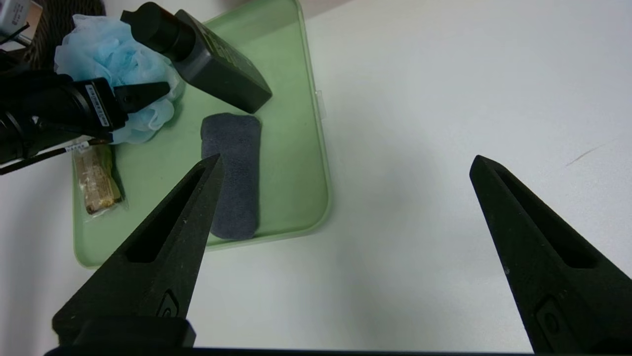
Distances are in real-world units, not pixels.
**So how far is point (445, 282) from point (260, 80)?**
Close to 26.1 centimeters.

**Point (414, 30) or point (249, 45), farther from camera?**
Point (249, 45) is further away.

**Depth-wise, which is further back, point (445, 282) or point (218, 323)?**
Point (218, 323), by depth.

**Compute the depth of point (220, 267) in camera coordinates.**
Depth: 35.2 centimeters.

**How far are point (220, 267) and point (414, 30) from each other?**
Just about 31.3 centimeters.

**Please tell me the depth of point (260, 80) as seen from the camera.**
Its depth is about 33.6 centimeters.

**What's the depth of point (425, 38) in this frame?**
Its depth is about 29.4 centimeters.

